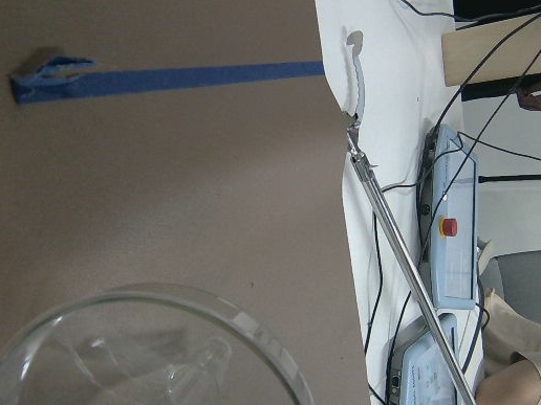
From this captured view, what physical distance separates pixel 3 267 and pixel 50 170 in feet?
0.133

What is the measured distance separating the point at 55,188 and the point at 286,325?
17.2 centimetres

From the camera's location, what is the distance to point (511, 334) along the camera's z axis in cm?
130.6

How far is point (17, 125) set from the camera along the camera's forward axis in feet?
0.600

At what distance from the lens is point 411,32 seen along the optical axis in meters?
0.752

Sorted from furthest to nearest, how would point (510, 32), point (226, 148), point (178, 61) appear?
point (510, 32), point (226, 148), point (178, 61)

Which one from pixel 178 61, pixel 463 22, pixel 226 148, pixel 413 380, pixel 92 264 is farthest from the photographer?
pixel 463 22

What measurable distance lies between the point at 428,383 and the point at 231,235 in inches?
22.15

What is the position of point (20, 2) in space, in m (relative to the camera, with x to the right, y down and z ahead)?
(-0.094, -0.075, 0.185)

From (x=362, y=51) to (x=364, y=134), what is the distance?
0.106 meters

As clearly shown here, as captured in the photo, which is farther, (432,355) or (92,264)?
(432,355)

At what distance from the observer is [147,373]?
8.26 inches

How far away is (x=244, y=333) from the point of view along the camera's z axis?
18.6cm

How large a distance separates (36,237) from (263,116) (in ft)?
0.502

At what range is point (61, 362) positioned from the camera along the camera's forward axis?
192 millimetres

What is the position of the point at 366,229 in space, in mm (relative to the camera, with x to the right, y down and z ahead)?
(123, 35, 619)

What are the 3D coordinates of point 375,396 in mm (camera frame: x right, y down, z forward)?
(138, 255, 634)

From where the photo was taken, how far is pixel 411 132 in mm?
743

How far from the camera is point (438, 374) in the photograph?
0.741 m

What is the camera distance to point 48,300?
19.0 centimetres

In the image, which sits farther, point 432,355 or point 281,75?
point 432,355

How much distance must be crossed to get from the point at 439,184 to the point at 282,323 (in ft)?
1.698

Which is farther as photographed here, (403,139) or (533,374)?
(533,374)
